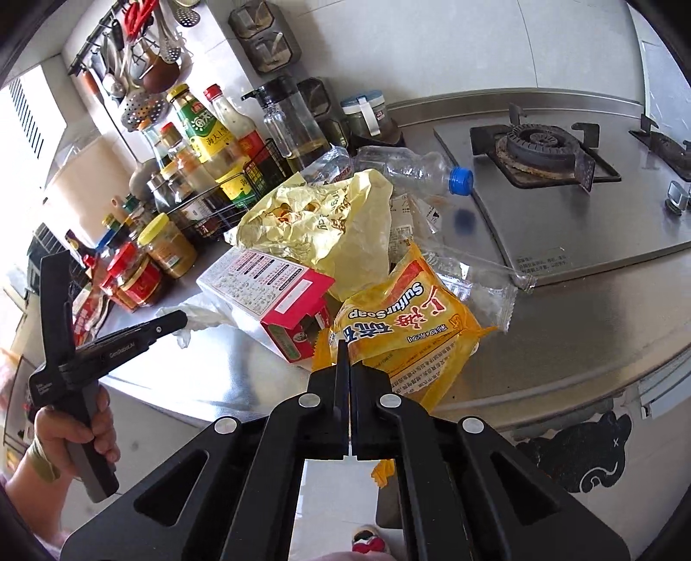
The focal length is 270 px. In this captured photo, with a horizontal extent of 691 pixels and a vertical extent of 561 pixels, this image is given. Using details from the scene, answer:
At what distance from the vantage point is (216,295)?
0.698 ft

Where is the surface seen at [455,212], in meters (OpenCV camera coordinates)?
(0.122, -0.078, 0.267)

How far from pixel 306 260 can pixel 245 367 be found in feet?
0.396

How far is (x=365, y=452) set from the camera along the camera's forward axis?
6.5 centimetres

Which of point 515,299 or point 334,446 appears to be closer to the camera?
point 334,446

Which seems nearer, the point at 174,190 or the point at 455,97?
the point at 174,190

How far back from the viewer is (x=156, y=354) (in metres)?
0.303

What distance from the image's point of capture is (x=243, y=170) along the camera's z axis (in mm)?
341

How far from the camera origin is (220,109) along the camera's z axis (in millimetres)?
342

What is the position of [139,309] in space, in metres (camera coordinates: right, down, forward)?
(-0.419, 0.053, 0.421)

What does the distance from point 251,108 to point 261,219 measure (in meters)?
0.318

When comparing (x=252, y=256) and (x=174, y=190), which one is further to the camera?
(x=174, y=190)

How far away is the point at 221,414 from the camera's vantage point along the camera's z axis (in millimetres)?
206

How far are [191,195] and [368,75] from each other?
1.419 ft

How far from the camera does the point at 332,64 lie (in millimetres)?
419

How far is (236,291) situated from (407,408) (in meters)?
0.173

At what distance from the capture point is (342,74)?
437 millimetres

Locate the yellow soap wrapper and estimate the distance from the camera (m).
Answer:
(401, 327), 0.117 m
